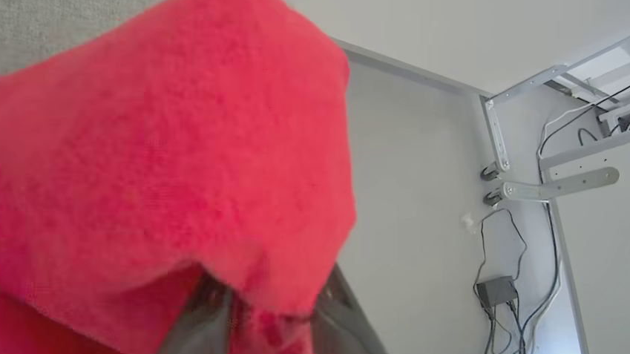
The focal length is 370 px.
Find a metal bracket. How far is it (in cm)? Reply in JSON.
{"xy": [604, 177], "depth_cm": 60.3}
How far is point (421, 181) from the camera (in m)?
0.575
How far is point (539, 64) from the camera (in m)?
0.640
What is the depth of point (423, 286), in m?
0.520
